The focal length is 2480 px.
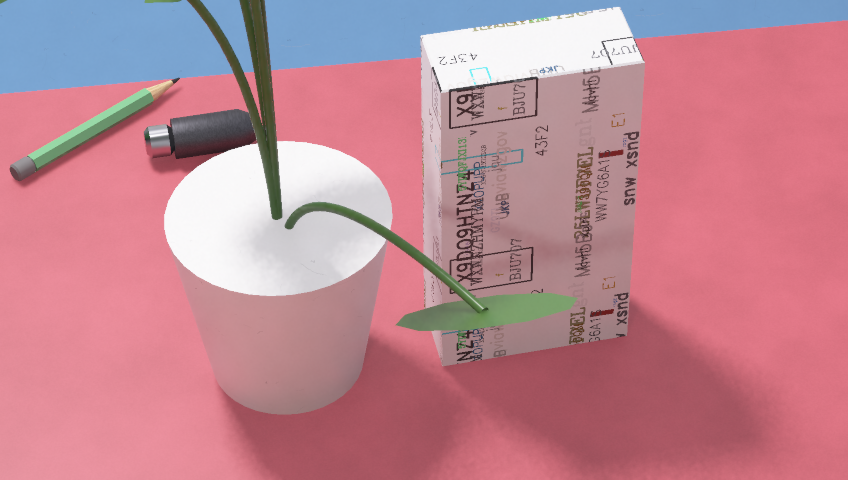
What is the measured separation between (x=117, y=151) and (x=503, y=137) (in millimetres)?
272

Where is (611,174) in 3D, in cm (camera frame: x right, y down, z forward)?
(8.1, -2.8, 106.9)

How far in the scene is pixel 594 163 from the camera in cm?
106.2

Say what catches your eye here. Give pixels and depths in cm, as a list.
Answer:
- plug [200,134]: 122.2 cm
- pencil [88,131]: 123.9 cm

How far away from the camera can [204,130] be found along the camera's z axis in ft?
4.01

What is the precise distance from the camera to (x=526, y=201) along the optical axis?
1.07 metres

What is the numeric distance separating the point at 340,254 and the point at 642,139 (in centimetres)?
24.4

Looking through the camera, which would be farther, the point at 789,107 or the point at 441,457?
the point at 789,107

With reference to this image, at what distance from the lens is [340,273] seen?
41.15 inches

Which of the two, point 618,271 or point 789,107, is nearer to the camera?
point 618,271

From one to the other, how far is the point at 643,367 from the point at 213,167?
0.21 meters

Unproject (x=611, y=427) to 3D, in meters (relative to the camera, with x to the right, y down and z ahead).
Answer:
(0.083, 0.083, 1.100)

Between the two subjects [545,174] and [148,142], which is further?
[148,142]

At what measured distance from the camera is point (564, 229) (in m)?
1.08

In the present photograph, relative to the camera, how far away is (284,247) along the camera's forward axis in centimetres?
105.7

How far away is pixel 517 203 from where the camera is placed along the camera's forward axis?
1068 millimetres

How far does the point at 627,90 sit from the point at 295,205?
15.4cm

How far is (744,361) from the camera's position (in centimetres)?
112.9
